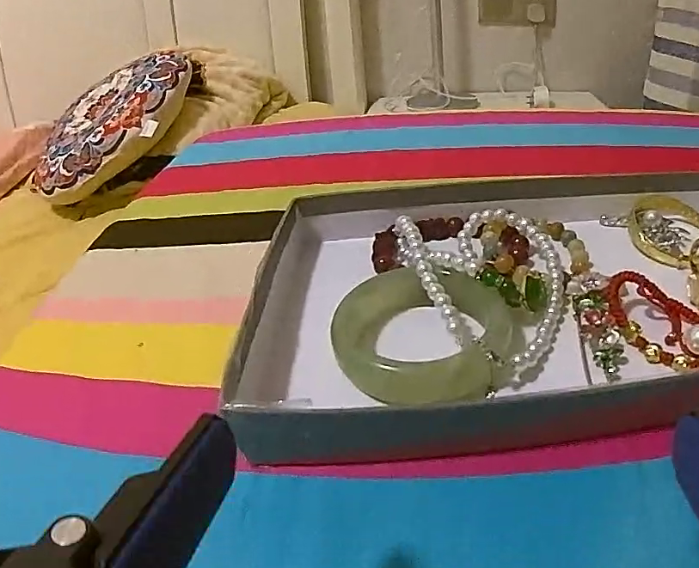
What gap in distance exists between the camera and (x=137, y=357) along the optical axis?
266 mm

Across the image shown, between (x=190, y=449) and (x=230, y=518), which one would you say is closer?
(x=190, y=449)

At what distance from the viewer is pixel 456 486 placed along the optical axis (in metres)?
0.176

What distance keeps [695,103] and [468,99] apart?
1.517ft

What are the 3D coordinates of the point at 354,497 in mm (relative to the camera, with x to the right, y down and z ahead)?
(0, 76, 180)

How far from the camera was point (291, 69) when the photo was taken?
1.142m

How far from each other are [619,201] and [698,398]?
17.0cm

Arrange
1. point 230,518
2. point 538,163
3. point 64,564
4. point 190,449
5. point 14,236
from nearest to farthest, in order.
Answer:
point 64,564 < point 190,449 < point 230,518 < point 538,163 < point 14,236

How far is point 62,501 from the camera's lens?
0.191 m

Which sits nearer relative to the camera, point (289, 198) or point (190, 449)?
point (190, 449)

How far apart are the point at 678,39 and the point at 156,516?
99.8 centimetres

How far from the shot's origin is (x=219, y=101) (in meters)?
1.006

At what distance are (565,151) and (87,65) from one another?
50.53 inches

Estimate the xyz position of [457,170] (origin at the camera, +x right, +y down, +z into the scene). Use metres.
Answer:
(0.083, -0.089, 0.402)

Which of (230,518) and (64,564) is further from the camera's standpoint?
(230,518)

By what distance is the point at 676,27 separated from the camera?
72.2 cm

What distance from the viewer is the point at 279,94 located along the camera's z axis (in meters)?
1.143

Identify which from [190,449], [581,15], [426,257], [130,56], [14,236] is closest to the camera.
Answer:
[190,449]

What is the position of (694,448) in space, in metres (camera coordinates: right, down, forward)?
(0.071, 0.036, 0.090)

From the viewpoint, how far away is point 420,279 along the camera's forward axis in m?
0.243

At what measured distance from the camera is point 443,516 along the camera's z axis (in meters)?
0.167

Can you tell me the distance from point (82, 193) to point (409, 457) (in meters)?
0.872

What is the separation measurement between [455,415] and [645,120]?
0.453 metres
